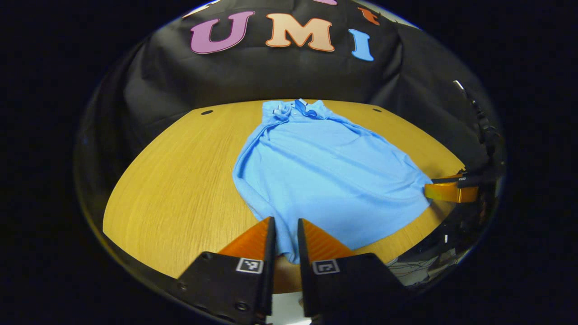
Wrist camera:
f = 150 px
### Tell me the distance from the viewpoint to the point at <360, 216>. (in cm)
about 15.3 centimetres

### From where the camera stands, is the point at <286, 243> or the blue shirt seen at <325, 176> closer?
the point at <286, 243>

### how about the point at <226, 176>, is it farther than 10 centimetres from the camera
yep

